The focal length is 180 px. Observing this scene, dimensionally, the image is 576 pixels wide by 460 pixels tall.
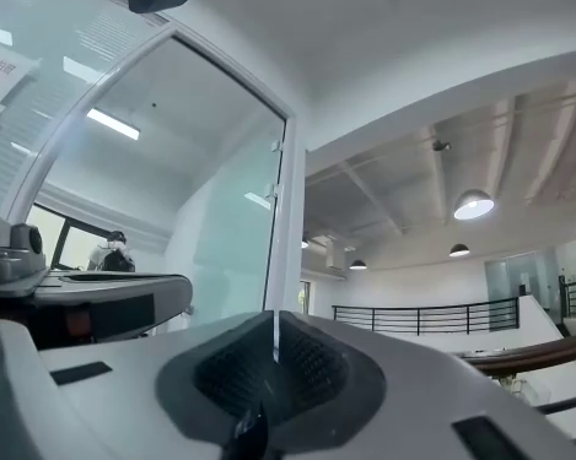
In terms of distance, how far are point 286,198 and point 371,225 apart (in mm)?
4352

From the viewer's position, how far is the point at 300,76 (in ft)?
4.342

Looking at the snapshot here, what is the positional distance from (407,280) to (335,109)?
5.042 m

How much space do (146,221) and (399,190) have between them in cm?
460.8

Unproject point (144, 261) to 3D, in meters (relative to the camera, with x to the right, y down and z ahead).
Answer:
(-2.193, 0.519, 2.400)

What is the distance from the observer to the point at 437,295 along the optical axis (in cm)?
393.5

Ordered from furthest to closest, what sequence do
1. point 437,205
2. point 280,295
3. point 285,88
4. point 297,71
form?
point 437,205 → point 297,71 → point 285,88 → point 280,295

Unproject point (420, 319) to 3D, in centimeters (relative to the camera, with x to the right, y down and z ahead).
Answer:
(354.5, 244.6, 414.3)

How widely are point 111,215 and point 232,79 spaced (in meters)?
2.620

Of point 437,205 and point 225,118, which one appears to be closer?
point 225,118

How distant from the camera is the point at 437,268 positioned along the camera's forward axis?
13.416 ft

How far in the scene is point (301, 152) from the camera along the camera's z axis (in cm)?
107.1

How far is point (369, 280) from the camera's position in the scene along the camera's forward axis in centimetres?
523.1

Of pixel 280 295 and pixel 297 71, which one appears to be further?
pixel 297 71

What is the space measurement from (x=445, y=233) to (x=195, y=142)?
19.480 feet

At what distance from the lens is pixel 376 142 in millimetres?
987

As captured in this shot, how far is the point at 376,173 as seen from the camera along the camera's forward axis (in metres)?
3.091

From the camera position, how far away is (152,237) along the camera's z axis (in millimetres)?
2508

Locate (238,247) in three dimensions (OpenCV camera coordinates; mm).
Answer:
(-275, 98, 1018)

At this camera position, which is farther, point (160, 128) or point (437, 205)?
point (437, 205)

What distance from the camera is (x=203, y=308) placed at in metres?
1.108

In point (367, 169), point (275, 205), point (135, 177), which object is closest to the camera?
point (275, 205)

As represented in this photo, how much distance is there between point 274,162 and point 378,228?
4.571m
